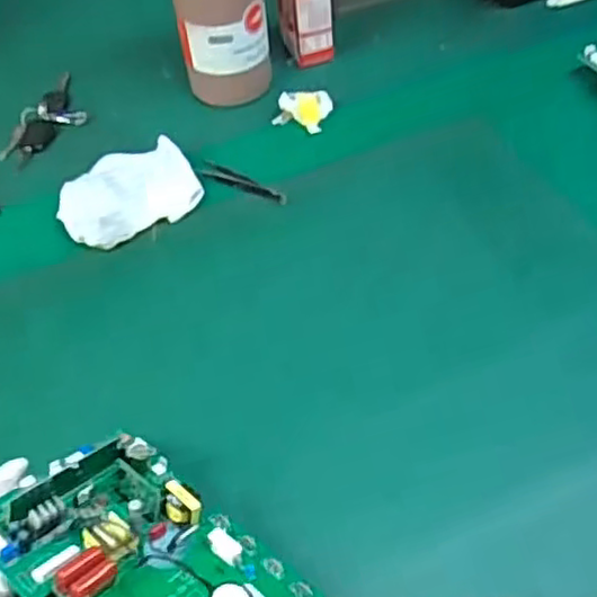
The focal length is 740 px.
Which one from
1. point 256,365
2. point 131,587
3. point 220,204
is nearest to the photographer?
point 131,587

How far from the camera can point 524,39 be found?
81.3cm

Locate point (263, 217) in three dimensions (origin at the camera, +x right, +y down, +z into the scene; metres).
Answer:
(-0.031, -0.071, 0.657)

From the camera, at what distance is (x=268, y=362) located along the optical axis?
0.578m

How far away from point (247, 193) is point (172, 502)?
33.7 centimetres

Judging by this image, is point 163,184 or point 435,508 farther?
point 163,184

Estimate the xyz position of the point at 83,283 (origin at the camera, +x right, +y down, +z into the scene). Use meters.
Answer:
(-0.183, -0.013, 0.626)

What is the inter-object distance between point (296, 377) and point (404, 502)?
0.410 feet

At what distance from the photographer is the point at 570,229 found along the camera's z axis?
619 mm

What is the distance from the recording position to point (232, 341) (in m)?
0.585

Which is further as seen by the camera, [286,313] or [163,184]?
[163,184]

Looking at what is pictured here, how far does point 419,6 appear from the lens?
34.68 inches

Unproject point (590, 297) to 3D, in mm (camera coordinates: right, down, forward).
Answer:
(228, 0, 579)

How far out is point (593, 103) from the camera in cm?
75.6

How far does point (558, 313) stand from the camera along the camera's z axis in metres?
0.572

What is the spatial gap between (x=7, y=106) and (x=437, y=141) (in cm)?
47.0

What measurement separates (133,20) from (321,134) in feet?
1.123

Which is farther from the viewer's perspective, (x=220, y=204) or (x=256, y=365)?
(x=220, y=204)

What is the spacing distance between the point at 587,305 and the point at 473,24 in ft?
1.358

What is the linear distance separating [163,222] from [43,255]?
0.364 feet

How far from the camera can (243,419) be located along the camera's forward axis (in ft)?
1.848

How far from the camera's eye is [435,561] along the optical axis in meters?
0.504

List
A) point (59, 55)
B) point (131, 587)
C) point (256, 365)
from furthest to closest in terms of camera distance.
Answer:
point (59, 55), point (256, 365), point (131, 587)
